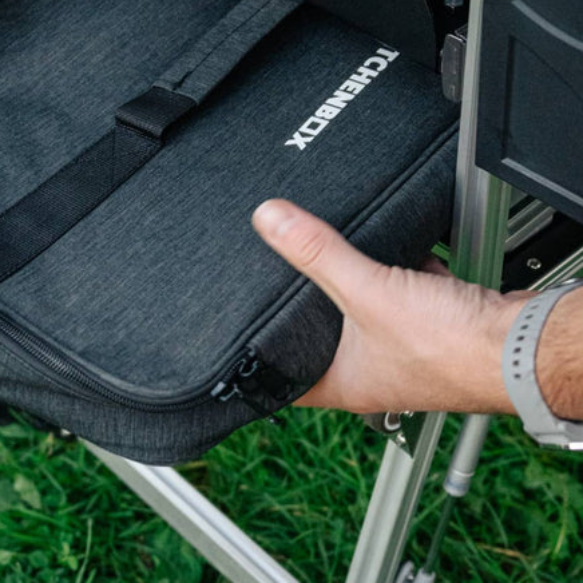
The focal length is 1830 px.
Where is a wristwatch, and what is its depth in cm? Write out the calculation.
Position in the image: (530, 384)
Edge pixels: (522, 309), (568, 448)
Size in pixels = sqrt((568 - 522)**2 + (448 - 309)**2) = 146 px
Real size ~ 7.1 cm
Distance from the camera = focal length * real size / size in pixels = 1830 * 7.1 / 146 = 89.0 cm
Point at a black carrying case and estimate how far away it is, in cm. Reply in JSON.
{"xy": [142, 147], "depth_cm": 98.6}
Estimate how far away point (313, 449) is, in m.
1.370
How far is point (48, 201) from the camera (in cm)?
96.5
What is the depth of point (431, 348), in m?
0.914
